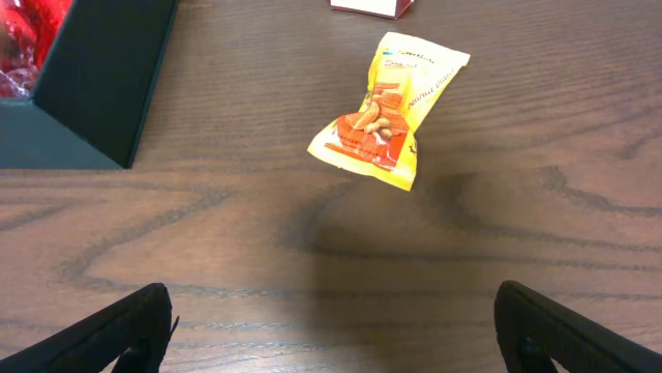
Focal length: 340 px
Operator: How far does the camera sit from the yellow snack packet located at (390, 109) (metres)? Round it. Reply in plain English.
Robot: About 0.20 meters.
Operator: Between the surface at (256, 146) and the surface at (510, 270), which is nearer the lens? Reply in plain English.
Robot: Looks like the surface at (510, 270).
Operator: dist the surface at (94, 180) to the yellow snack packet located at (390, 109) (metres)? Round it. Reply in plain English.
Robot: Approximately 0.20 meters.
Operator: Estimate the distance between the camera and the surface at (589, 235). Report lengths in metres. Round it. Reply in plain English.
Robot: Maybe 0.20 meters.
Operator: What's the camera's distance to the surface at (538, 65) (metres)? Round it. Reply in plain English.
Robot: Close to 0.25 meters.
Operator: Give me the depth of the surface at (565, 259). Report lengths in metres. Round it. Reply in plain English.
Robot: Around 0.20 meters.
Operator: How far off is the surface at (567, 104) from the surface at (538, 65) (metres)? Round it. Reply in plain English.
Robot: Best guess: 0.04 meters.
